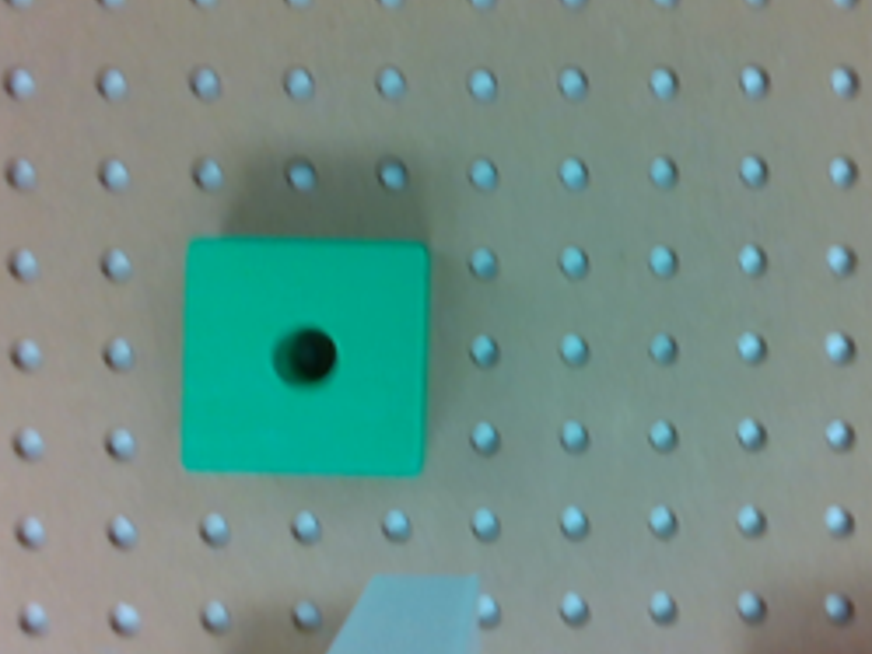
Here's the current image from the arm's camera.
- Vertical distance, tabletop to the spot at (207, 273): 3.0 cm.
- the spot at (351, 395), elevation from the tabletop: 3.1 cm.
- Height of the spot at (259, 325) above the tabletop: 3.0 cm.
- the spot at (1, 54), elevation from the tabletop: 0.0 cm.
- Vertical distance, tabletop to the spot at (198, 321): 3.0 cm.
